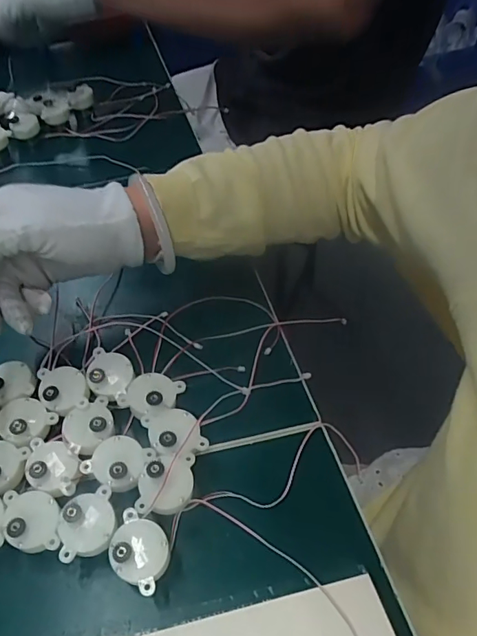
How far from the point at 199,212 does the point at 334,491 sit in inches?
7.96

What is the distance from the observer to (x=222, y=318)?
1.231 ft

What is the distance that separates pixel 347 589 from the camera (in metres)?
0.26

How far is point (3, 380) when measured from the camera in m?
0.31

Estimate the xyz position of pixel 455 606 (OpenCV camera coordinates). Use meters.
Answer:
(0.107, 0.146, 0.248)

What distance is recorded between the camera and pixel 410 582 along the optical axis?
29.1cm

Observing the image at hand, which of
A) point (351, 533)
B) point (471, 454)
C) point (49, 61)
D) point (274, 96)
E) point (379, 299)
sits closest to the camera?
point (471, 454)

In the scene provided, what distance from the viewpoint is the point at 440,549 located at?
0.27m

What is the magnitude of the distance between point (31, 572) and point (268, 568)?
138mm

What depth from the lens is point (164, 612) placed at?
25.0 centimetres

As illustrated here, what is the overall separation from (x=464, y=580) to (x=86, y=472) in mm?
208

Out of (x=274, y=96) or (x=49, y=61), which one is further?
(x=274, y=96)

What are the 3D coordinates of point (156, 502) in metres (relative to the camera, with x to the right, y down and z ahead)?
(-0.048, 0.106, 0.265)

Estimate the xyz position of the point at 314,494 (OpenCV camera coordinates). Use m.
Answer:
(0.045, 0.110, 0.298)

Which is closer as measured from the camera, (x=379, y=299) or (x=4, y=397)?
(x=4, y=397)

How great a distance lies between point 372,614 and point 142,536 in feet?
0.42

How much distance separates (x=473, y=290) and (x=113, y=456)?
0.22 meters

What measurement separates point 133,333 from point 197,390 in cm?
7.0

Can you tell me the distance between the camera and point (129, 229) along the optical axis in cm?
30.5

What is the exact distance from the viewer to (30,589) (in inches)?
9.98

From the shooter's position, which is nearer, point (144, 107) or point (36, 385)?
point (36, 385)

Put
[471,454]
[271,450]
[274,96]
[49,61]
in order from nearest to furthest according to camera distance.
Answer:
[471,454]
[271,450]
[49,61]
[274,96]

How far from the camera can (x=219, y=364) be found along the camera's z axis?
350 mm
